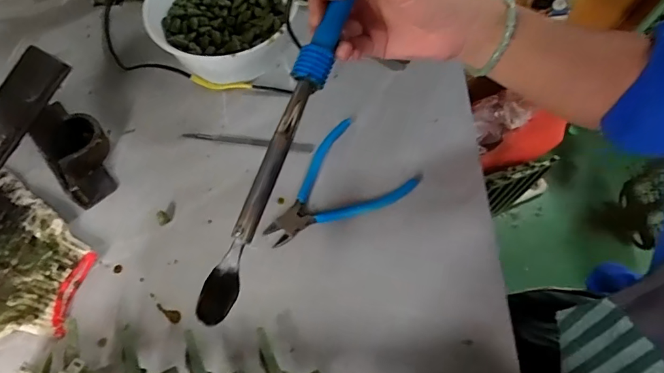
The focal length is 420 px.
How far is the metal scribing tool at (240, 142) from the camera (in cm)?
45.8
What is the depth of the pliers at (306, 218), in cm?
41.6
